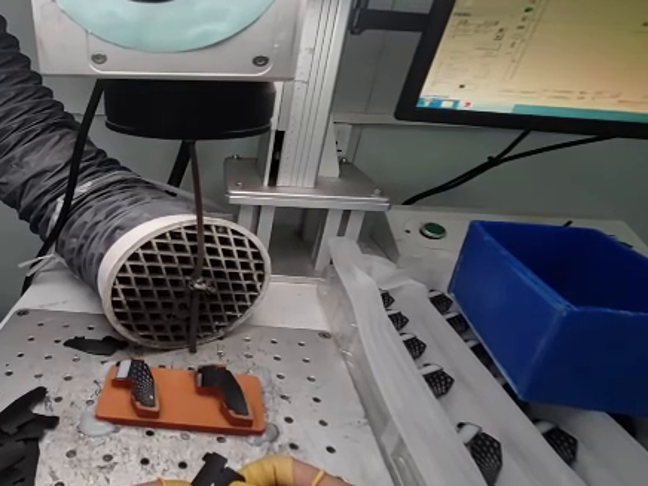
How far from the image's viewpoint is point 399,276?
55.3cm

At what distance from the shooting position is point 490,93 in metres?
0.493

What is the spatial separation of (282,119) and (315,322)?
0.279m

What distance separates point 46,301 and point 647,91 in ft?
2.082

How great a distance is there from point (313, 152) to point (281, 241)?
0.231 metres

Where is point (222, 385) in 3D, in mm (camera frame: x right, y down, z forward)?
(-79, 145, 378)

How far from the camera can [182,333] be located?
16.67 inches

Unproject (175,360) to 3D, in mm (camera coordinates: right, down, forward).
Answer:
(-129, 138, 415)

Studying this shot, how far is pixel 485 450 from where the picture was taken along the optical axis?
38.9 cm

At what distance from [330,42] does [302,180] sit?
19.5cm

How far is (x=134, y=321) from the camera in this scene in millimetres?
388

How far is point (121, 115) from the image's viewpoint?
0.209 metres

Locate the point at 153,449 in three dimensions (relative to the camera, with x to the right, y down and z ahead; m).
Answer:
(-0.118, 0.189, 0.331)

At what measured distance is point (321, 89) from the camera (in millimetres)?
480

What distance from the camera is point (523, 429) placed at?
1.280 feet

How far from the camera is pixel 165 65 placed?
0.153 metres
